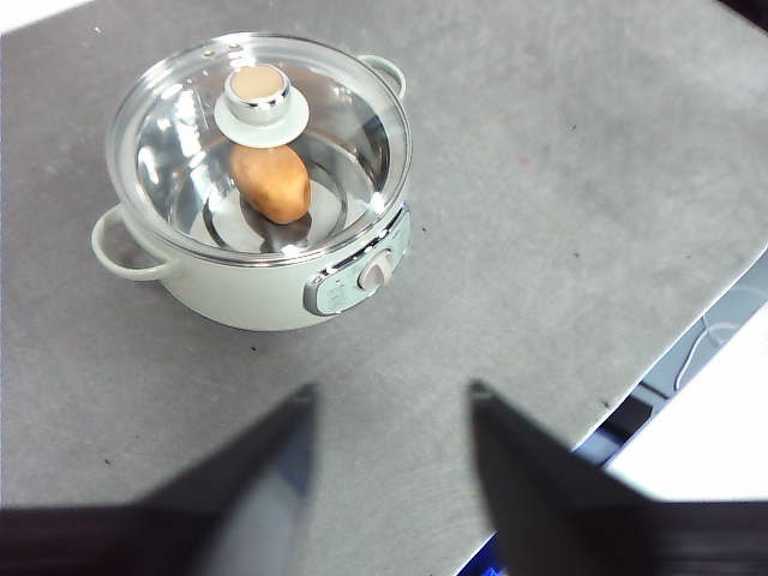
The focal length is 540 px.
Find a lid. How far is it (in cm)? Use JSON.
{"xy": [187, 120], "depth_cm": 46.3}
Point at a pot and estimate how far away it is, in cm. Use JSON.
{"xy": [246, 270], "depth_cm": 39.3}
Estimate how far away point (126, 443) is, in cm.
45.6
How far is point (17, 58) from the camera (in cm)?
65.2
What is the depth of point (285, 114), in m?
0.393
